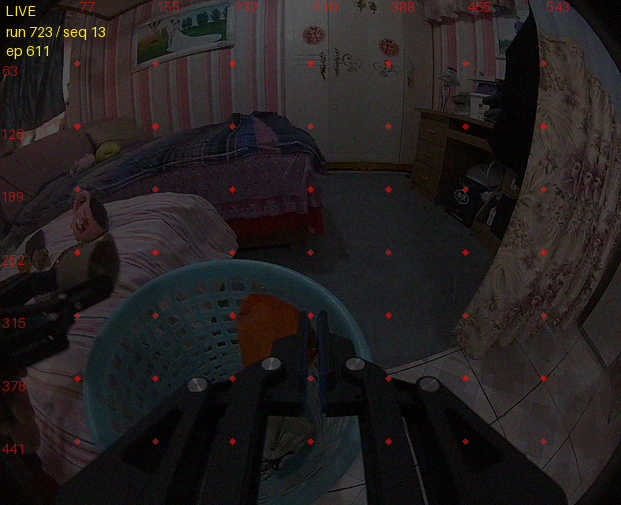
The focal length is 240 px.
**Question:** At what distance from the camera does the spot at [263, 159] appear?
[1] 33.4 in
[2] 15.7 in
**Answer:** [1] 33.4 in

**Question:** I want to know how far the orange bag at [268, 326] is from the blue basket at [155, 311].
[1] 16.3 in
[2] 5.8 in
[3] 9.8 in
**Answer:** [2] 5.8 in

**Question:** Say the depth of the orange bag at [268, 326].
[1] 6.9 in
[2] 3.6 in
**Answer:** [1] 6.9 in

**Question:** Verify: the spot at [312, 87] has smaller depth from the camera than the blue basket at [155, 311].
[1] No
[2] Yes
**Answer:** [1] No

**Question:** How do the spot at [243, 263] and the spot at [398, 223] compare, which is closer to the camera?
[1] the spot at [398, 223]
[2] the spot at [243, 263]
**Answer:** [2] the spot at [243, 263]

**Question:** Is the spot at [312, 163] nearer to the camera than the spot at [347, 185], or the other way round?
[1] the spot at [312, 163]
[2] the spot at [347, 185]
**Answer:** [1] the spot at [312, 163]

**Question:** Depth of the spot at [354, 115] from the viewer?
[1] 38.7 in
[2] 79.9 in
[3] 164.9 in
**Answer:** [2] 79.9 in

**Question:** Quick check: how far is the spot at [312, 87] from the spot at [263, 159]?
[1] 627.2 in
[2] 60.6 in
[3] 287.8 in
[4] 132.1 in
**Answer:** [2] 60.6 in

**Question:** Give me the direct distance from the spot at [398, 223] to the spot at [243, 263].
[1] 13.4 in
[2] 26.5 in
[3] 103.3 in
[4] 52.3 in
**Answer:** [4] 52.3 in

